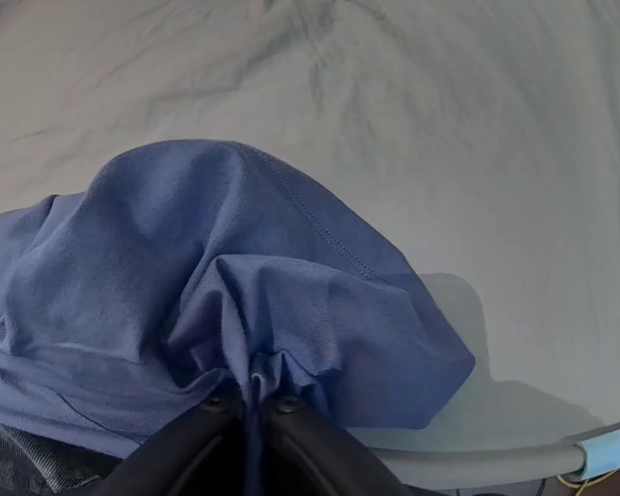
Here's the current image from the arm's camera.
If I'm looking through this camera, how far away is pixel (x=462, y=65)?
162 millimetres.
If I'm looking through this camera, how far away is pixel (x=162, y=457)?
60 millimetres.
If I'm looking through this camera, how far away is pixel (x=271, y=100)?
175 millimetres.
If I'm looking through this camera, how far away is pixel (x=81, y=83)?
233 millimetres.
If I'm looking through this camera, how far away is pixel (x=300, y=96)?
172 millimetres.
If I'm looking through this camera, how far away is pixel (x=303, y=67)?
180 millimetres.
